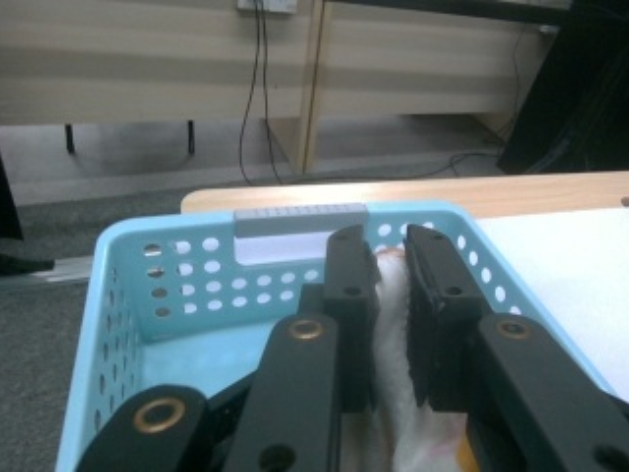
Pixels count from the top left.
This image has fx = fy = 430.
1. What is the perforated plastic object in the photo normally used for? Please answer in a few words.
Storing or carrying small items
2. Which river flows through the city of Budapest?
The Danube flows through Budapest.
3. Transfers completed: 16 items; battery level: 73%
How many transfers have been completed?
A total of 16 items have been transferred.
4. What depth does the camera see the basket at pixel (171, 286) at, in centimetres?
24.8 cm
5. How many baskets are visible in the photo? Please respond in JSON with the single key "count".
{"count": 1}
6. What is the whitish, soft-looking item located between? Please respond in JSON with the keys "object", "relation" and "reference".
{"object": "whitish soft-looking item", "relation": "between", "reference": "gripper jaws"}
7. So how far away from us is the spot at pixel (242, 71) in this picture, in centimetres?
131.0 cm
